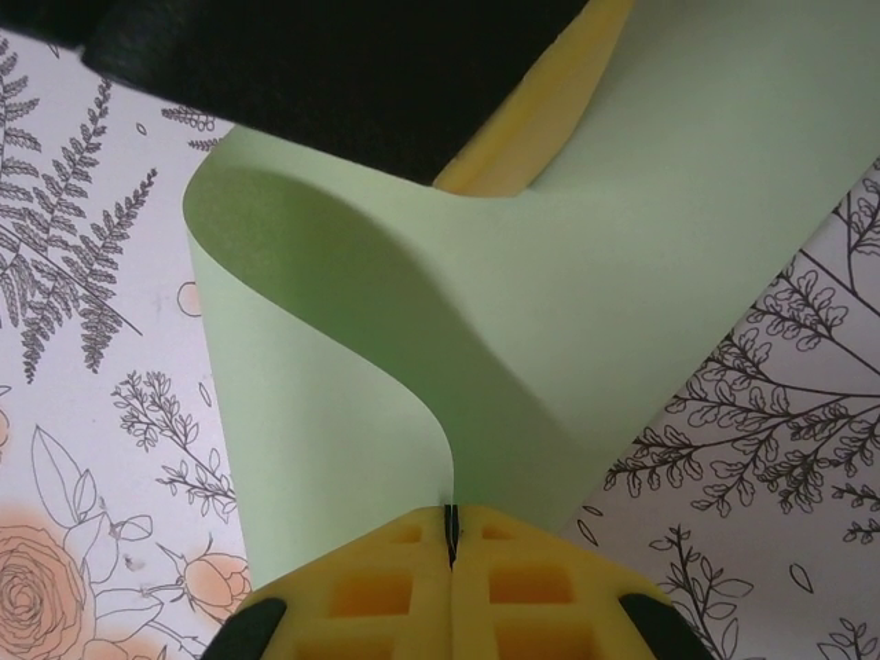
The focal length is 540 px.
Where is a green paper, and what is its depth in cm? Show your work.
Location: (539, 319)
Edge pixels: (208, 336), (817, 225)
Apparent span = √((817 − 208)² + (336 − 225)²) = 619 px
Actual span ≈ 11.5 cm
Depth = focal length × actual span ÷ apparent span = 540 × 11.5 ÷ 619 = 10.0 cm
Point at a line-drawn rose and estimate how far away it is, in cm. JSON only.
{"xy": [47, 601], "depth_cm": 13.2}
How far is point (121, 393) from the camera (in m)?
0.125
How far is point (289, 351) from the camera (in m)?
0.099
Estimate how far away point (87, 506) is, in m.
0.128
